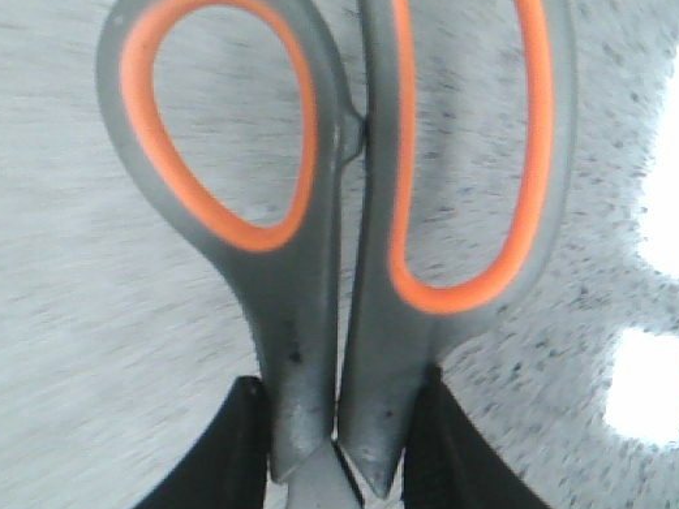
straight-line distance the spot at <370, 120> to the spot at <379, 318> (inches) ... 1.3
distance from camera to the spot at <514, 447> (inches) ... 8.6
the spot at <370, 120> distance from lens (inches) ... 3.9
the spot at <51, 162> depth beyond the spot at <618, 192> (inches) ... 1.9
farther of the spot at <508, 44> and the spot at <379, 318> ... spot at <508, 44>
